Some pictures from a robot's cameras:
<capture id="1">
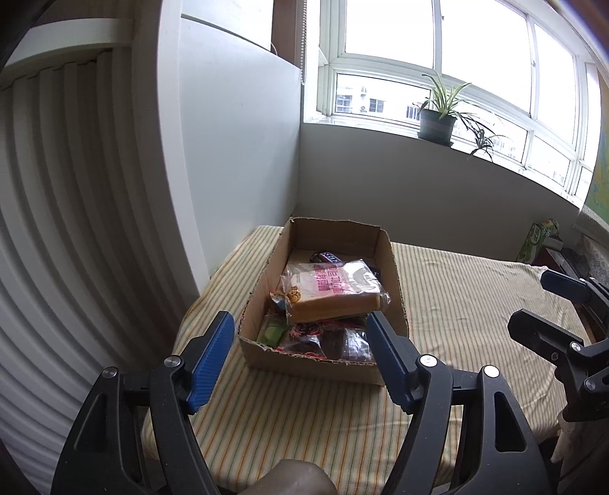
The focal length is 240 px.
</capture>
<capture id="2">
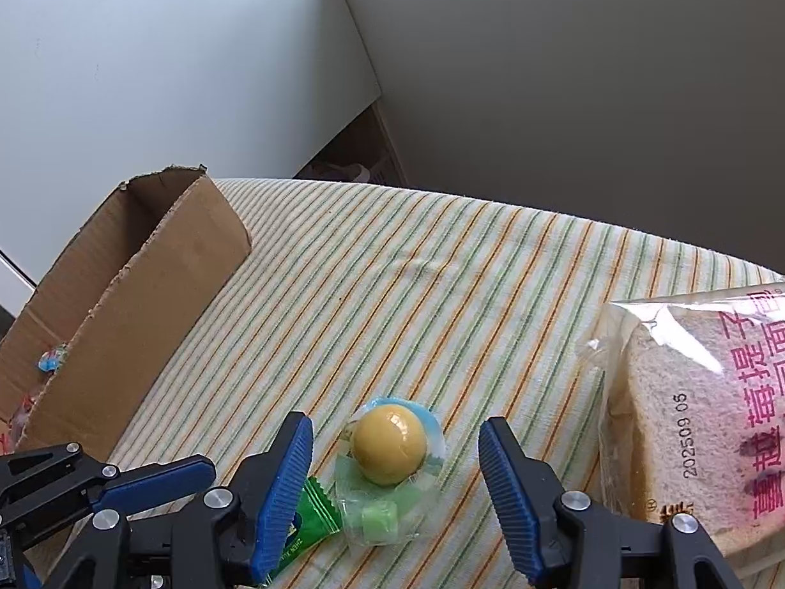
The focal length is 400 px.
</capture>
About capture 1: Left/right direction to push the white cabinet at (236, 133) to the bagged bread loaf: right.
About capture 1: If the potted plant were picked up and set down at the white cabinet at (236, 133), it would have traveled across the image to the left.
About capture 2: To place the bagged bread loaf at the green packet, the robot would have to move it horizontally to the left in the image.
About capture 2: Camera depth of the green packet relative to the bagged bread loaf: farther.
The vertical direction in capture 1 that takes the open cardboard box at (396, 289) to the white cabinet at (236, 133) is up.
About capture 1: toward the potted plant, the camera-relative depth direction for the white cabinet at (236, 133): farther
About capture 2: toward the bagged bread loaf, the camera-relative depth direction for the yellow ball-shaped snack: closer
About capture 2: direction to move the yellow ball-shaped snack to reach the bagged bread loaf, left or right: right
